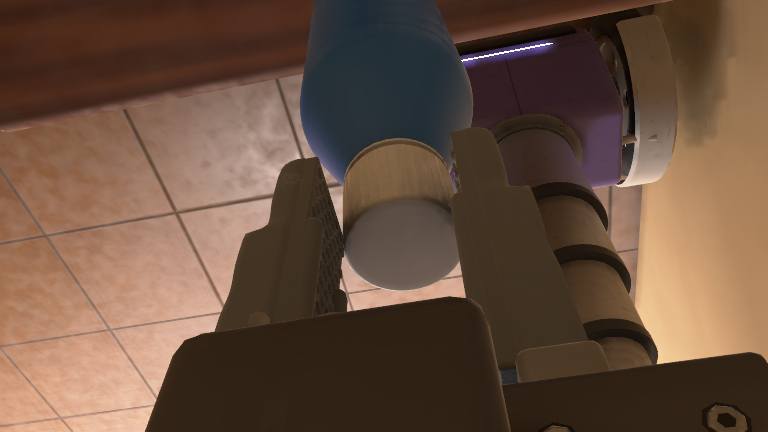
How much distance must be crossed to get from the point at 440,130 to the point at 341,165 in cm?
3.4

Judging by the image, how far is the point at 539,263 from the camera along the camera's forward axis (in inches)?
4.02

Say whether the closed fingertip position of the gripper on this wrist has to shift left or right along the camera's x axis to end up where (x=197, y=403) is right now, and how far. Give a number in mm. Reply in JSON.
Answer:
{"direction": "left", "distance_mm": 19}

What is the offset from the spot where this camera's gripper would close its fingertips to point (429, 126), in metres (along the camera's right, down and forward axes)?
(0.012, -0.021, 0.030)

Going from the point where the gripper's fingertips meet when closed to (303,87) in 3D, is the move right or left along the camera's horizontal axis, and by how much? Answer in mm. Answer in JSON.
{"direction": "left", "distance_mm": 33}

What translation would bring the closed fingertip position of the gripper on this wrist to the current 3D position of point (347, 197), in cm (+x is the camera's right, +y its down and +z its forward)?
(-1.3, 0.2, 1.2)

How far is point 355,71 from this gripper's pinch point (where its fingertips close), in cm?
6.0

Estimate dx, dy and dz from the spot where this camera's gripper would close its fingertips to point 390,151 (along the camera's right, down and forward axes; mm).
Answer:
(-1, -11, 13)

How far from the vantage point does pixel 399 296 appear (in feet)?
5.76

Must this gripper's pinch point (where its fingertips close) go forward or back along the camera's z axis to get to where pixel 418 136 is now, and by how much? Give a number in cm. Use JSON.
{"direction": "forward", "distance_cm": 2.5}

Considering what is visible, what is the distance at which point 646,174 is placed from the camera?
1.12m

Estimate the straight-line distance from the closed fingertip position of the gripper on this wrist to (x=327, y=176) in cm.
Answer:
136.2

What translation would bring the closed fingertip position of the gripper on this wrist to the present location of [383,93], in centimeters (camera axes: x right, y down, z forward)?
(-0.3, -3.2, 3.3)

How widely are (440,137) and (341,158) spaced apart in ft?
0.11

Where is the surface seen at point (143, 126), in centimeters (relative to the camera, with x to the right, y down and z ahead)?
(-58.1, -21.6, 142.4)

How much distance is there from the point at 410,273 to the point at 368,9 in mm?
114

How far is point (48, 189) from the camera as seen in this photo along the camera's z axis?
1529 millimetres

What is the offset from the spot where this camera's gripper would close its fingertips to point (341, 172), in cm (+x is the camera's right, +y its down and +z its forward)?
(-1.7, -0.7, 3.6)

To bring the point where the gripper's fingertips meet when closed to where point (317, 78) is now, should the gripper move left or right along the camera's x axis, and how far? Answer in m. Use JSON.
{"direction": "left", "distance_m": 0.026}

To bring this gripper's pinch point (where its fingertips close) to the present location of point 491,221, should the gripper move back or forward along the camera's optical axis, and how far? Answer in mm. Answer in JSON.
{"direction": "back", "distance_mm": 44}
